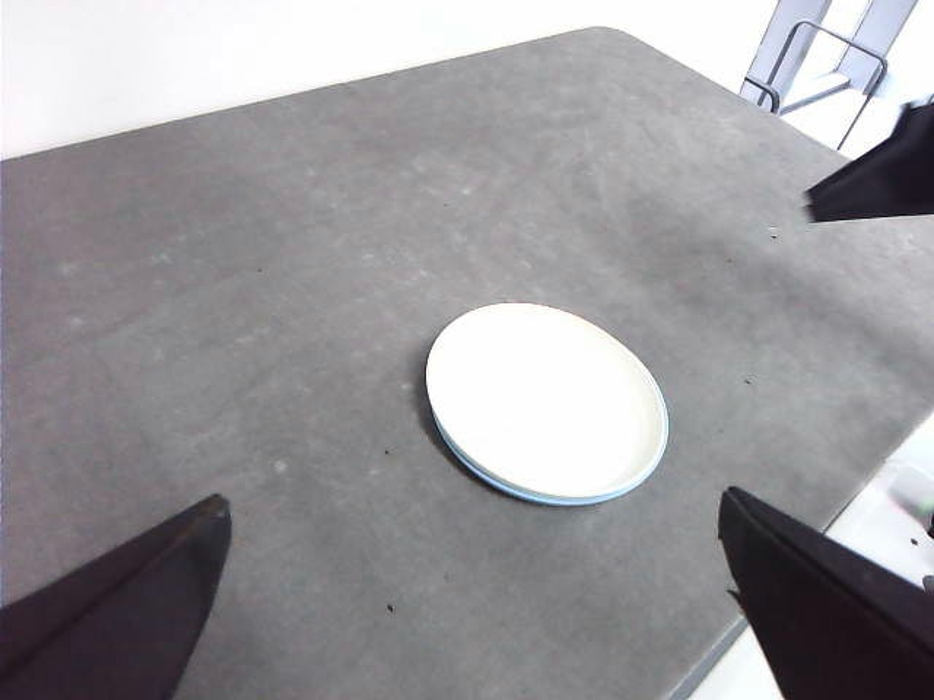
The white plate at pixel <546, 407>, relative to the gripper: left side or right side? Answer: Right.
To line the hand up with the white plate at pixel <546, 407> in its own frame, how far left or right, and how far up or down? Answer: 5.7 centimetres to the right; 17.1 centimetres down.
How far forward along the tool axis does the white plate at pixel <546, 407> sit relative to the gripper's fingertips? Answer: 40.5 centimetres.
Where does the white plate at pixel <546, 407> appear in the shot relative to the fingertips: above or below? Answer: Above.
